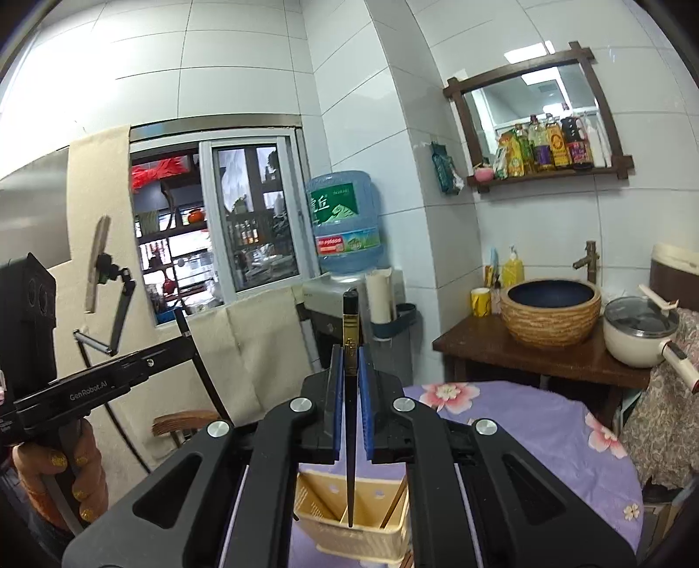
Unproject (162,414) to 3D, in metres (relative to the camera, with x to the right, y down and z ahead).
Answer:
(-0.757, 0.537, 0.795)

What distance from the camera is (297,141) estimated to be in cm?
114.2

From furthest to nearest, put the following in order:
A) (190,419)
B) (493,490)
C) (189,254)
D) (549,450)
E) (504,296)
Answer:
(189,254) > (504,296) > (190,419) > (549,450) > (493,490)

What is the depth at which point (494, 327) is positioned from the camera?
0.92m

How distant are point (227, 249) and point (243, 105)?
663 mm

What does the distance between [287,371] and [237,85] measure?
1.35 meters

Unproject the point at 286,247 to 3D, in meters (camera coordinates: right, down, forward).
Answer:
(-0.291, -0.163, 1.221)

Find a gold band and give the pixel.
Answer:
(350,331)

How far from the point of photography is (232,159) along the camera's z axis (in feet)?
3.40

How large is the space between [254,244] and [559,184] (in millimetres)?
1338

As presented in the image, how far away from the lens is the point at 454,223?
3.353 feet

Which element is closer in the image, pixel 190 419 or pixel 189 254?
pixel 190 419

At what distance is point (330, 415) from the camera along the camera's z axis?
0.249ft

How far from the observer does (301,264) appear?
120.8 cm

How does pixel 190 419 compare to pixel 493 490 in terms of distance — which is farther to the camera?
pixel 190 419

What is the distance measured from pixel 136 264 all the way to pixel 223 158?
578 mm

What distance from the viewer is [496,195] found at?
1027 mm

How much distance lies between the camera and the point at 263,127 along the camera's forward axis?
1.04 m
